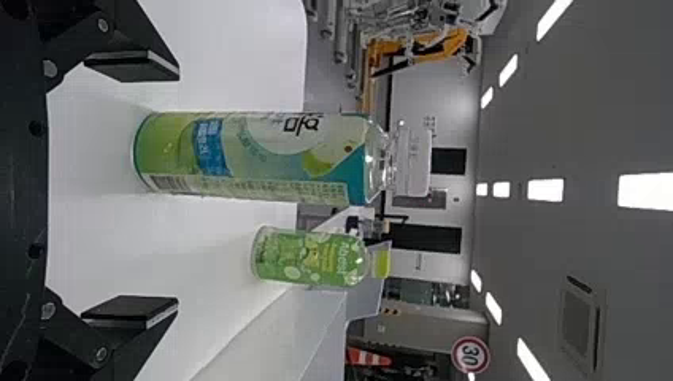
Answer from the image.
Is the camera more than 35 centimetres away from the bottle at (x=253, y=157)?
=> Nope.
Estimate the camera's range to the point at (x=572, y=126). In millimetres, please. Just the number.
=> 4010
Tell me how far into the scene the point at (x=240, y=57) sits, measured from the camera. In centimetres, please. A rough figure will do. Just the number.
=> 36
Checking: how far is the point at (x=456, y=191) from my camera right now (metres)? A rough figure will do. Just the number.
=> 9.33
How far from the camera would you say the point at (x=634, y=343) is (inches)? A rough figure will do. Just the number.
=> 105
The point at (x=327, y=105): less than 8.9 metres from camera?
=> Yep.
